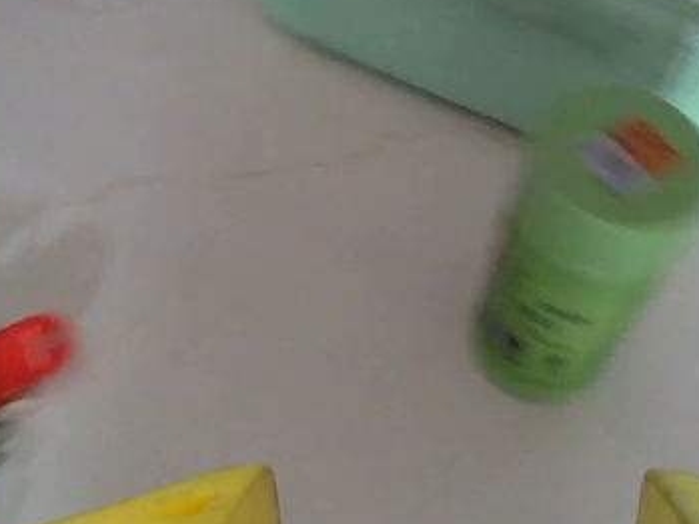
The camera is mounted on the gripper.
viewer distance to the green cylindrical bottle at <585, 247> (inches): 7.5
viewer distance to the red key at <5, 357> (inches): 10.4
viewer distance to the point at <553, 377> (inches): 9.8
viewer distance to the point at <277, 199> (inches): 12.4
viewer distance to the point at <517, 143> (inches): 13.0
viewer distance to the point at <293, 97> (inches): 13.5
